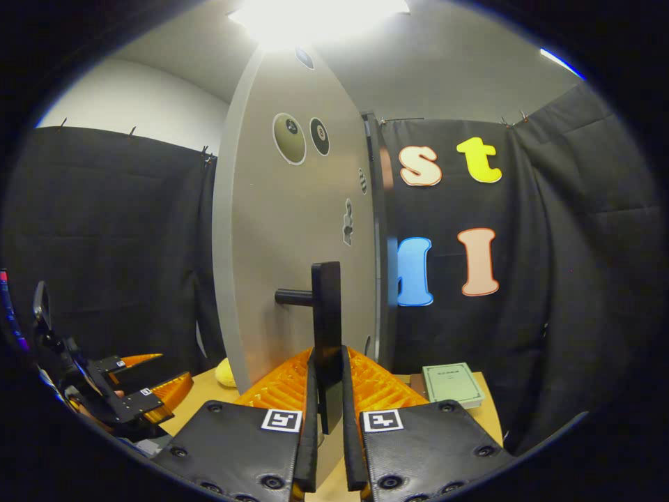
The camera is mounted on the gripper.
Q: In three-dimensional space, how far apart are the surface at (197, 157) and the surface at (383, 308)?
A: 0.66 meters
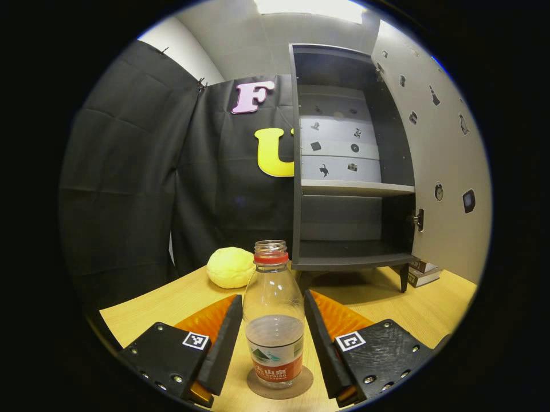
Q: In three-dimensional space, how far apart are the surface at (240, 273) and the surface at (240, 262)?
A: 0.04 meters
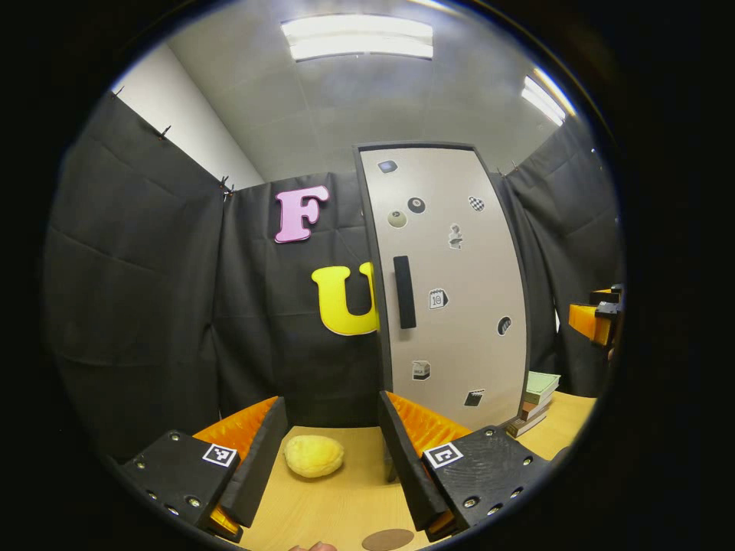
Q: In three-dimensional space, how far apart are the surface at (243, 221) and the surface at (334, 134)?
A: 2.25 meters
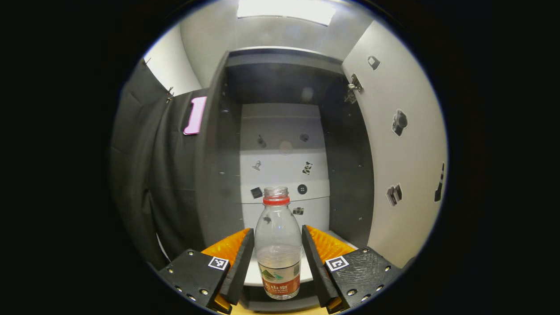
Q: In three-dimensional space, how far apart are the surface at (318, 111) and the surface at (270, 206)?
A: 0.64 meters
